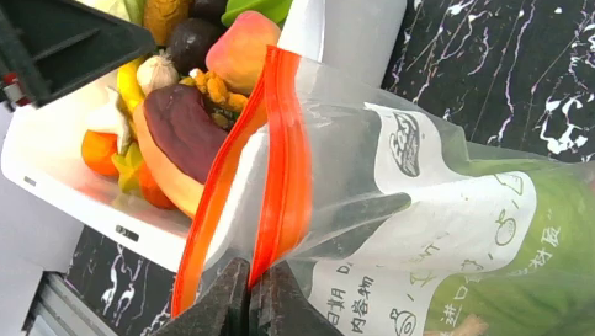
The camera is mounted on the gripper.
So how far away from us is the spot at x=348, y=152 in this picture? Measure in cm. 17.0
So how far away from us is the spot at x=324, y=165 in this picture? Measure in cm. 16.2
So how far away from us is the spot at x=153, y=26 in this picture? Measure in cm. 59.5
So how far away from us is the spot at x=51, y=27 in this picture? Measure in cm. 29.5
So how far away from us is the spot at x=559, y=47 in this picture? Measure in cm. 39.1
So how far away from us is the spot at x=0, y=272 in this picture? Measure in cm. 72.0
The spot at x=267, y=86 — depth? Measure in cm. 18.5
